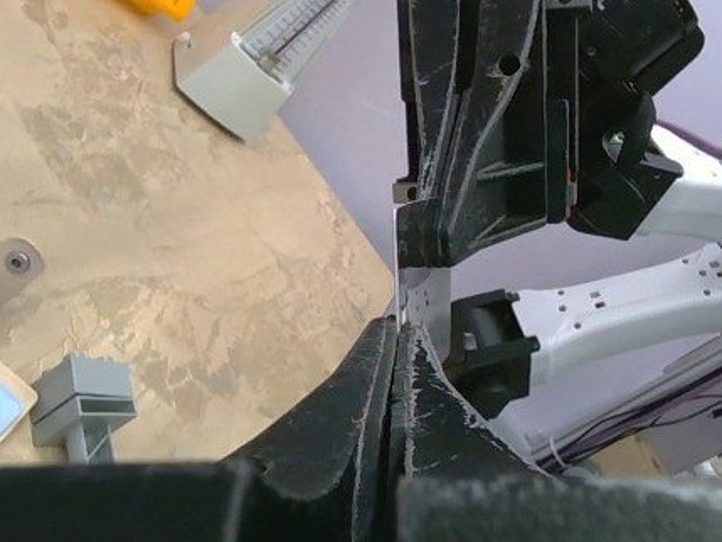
Q1. Is it more than 9 in from the camera to the spot at (12, 350)? Reply YES or NO.
A1. YES

Q2. Is it more than 5 in from the camera to the spot at (463, 76)? Reply YES or NO.
A2. YES

Q3. Is it more than 1 in from the camera to the spot at (441, 455)? Reply YES or NO.
A3. YES

Q4. Is it more than 23 in from the camera to the spot at (325, 211)? Reply YES or NO.
A4. YES

